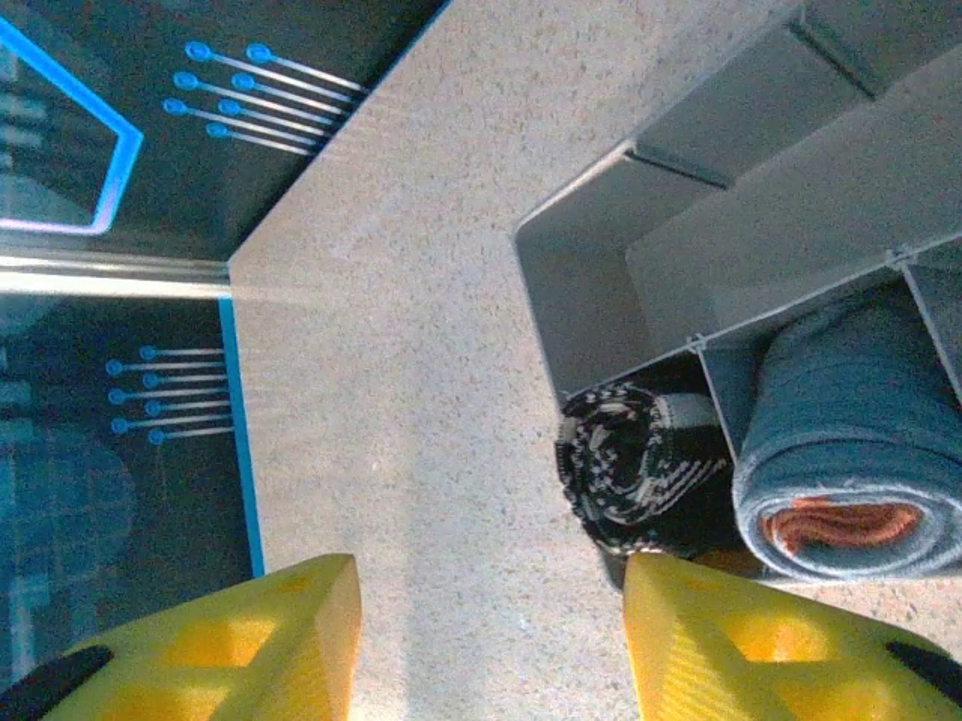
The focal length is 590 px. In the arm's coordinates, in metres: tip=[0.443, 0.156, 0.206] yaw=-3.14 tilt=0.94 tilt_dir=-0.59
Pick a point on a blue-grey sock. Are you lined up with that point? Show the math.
Blue-grey sock: at (848, 451)
Going straight down, the gripper lands at: (760, 496)
Gap right in the image ≈ 0.020 m
Gap up in the image ≈ 0.013 m
Image right, in the arm's axes = (cos(yaw), sin(yaw)) = (cos(-3.14), sin(-3.14)) = (-1.000, -0.002)
Image up, in the arm's axes = (-sin(yaw), cos(yaw)) = (0.002, -1.000)
Move = gap right * image right + gap up * image up = 0.020 * (-1.000, -0.002) + 0.013 * (0.002, -1.000) = (-0.020, -0.013) m
New position = tip + move = (0.443, 0.156) + (-0.020, -0.013) = (0.423, 0.143) m
Distance to move = sqrt((-0.020)^2 + (-0.013)^2) = 0.024 m
Lined up (within 0.02 m)? 0.024 >= 0.02, so no
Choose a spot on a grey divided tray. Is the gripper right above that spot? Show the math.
Grey divided tray: at (580, 301)
Going straight down, the gripper lands at: (760, 496)
Gap right in the image ≈ -0.102 m
Gap up in the image ≈ 0.065 m
Image right, in the arm's axes = (cos(yaw), sin(yaw)) = (cos(-3.14), sin(-3.14)) = (-1.000, -0.002)
Image up, in the arm's axes = (-sin(yaw), cos(yaw)) = (0.002, -1.000)
Move = gap right * image right + gap up * image up = -0.102 * (-1.000, -0.002) + 0.065 * (0.002, -1.000) = (0.102, -0.065) m
New position = tip + move = (0.443, 0.156) + (0.102, -0.065) = (0.545, 0.091) m
Distance to move = sqrt(0.102^2 + (-0.065)^2) = 0.121 m
Lined up (within 0.02 m)? 0.121 >= 0.02, so no
